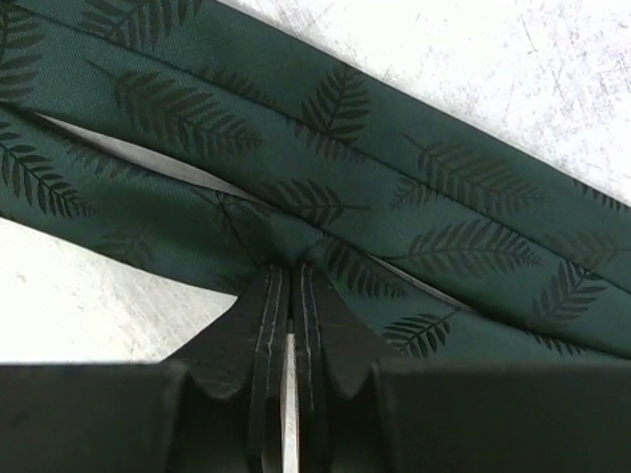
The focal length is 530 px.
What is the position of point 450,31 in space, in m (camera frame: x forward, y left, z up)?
(0.130, -0.034, 0.052)

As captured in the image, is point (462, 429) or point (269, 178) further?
point (269, 178)

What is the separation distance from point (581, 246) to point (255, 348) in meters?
0.11

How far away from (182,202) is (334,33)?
0.06 meters

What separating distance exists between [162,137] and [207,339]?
6.4 centimetres

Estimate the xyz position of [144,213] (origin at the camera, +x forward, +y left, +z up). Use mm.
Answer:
(141, 47, 6)

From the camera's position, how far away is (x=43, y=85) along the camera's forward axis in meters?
0.12

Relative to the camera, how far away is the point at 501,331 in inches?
6.24

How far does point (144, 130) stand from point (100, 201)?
2.4cm

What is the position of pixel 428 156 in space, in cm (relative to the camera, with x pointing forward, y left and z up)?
(13.9, -3.0, 2.1)

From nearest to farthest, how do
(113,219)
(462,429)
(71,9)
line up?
(462,429)
(71,9)
(113,219)

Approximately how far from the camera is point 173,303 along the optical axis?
158mm

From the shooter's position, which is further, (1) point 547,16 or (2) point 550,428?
(1) point 547,16

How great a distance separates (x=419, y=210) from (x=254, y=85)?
0.182 feet

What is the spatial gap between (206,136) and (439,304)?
0.08 m

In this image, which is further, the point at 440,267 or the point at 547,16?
the point at 440,267

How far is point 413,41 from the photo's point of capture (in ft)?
0.43

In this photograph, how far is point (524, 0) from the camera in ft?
0.42

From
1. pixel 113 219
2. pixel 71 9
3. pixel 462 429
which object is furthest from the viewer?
pixel 113 219

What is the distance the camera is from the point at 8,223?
5.69 inches

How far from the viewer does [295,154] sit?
13.7 centimetres

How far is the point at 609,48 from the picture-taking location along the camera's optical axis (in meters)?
0.13

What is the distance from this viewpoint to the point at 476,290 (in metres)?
0.15
